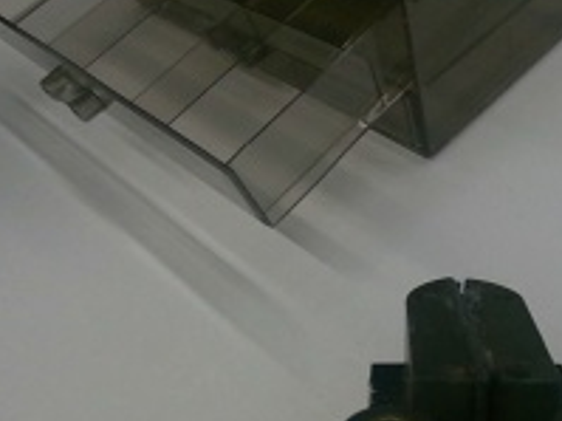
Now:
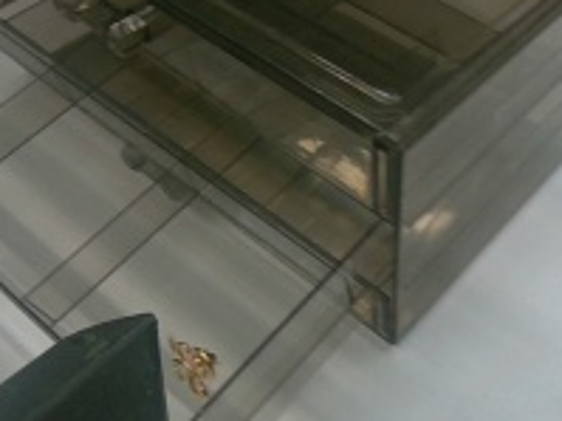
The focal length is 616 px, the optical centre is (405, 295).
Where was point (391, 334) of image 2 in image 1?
[424, 145]
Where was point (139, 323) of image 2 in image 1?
on the gripper
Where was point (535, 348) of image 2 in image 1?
[559, 152]
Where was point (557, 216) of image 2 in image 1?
out of view
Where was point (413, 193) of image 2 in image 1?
out of view
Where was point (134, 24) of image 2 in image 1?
out of view
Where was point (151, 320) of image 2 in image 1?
on the gripper
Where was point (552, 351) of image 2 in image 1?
out of view
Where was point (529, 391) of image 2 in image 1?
[552, 183]
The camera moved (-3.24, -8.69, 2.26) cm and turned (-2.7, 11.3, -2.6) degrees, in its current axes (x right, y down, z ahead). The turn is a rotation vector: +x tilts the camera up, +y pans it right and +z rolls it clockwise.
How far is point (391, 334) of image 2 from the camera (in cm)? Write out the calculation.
Same point in image 1: (424, 145)
Lens distortion: small
With the camera's turn undone = (424, 145) rotated by (2.7, -11.3, 2.6) degrees = (309, 110)
Parallax in y = 110 - 334 = -224 px
Pixels from centre = 110 - 295 = -185 px
Depth = (focal length · move down - pixels from centre · move ahead) / parallax = (616 · (-8.69) - (-185) · 2.26) / (-224) = (-5353.04 - (-418.1)) / (-224) = -4934.94 / (-224) = 22.0 cm
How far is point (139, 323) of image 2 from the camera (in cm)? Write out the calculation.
Same point in image 1: it moves with the camera, so can't triangulate
Estimated depth ≈ 8.1 cm
